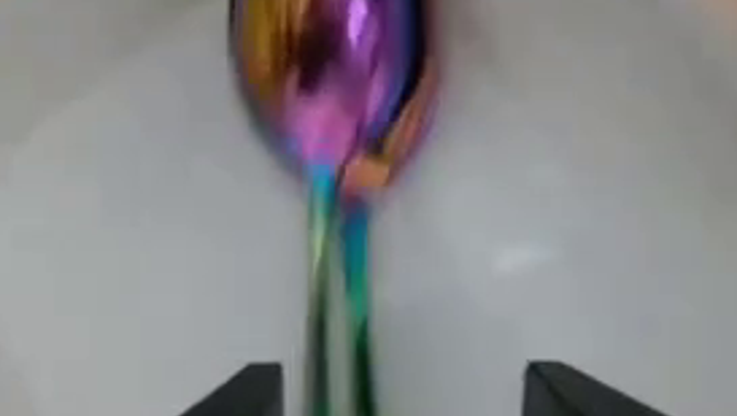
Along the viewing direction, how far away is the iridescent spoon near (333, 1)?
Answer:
About 162 mm.
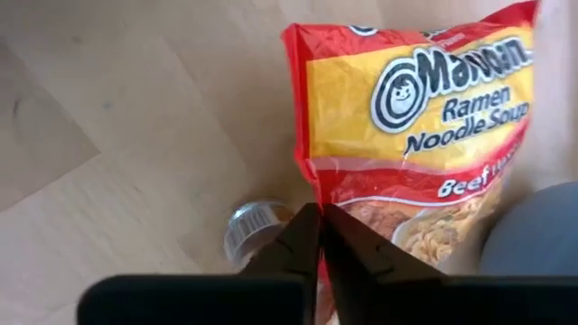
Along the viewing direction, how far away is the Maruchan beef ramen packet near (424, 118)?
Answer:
About 106 mm.
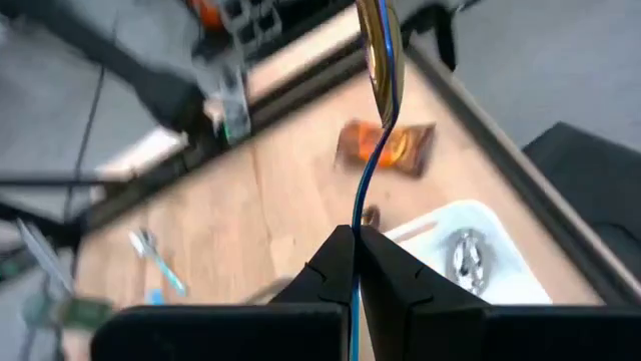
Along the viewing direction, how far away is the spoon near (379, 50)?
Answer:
About 101 mm.
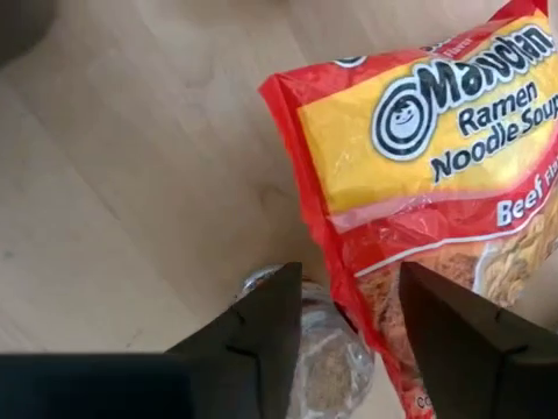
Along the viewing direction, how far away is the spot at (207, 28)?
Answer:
About 142 mm.
